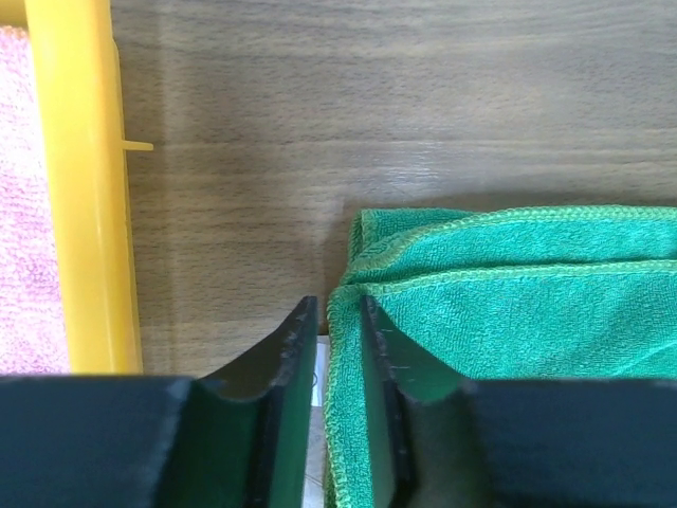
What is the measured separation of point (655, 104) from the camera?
16.8 cm

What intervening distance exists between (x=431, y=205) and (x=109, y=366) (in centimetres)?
12.1

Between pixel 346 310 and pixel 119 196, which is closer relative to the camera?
pixel 119 196

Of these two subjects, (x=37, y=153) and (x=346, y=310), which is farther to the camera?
(x=346, y=310)

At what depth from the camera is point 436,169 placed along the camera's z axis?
16.0 centimetres

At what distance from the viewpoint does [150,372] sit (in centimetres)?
16.0

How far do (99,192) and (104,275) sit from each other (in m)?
0.018

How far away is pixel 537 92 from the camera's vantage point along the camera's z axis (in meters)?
0.159

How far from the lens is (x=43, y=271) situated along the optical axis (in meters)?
0.121

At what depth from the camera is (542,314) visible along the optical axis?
0.162 meters

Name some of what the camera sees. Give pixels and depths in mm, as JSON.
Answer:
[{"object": "green towel", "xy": [508, 307], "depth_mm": 160}, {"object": "yellow tray", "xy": [86, 191], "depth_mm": 84}]

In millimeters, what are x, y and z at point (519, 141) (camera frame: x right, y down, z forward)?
(71, -44, 163)

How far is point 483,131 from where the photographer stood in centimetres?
16.0

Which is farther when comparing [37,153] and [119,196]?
[37,153]

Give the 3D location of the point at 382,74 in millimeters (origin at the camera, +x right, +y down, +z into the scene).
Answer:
(15, -64, 149)

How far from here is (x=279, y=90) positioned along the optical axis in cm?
14.5

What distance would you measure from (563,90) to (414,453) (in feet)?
0.523

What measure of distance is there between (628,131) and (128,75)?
0.193 meters
